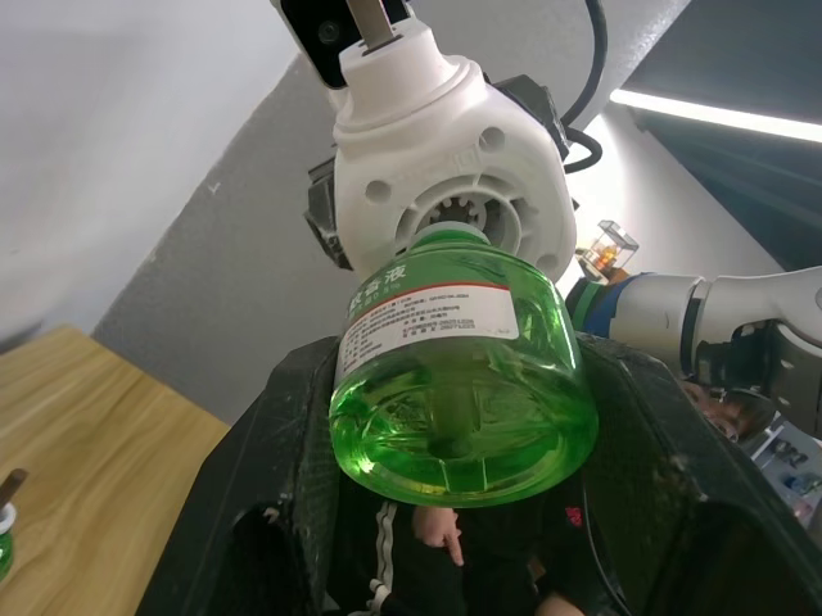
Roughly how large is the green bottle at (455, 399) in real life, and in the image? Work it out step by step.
True span ≈ 4.8 cm
Edge pixels: (412, 247), (486, 505)
Span in pixels = sqrt((486 - 412)^2 + (505 - 247)^2) = 268 px
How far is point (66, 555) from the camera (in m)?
0.304
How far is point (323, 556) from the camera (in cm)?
7.1
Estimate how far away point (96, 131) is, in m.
0.367
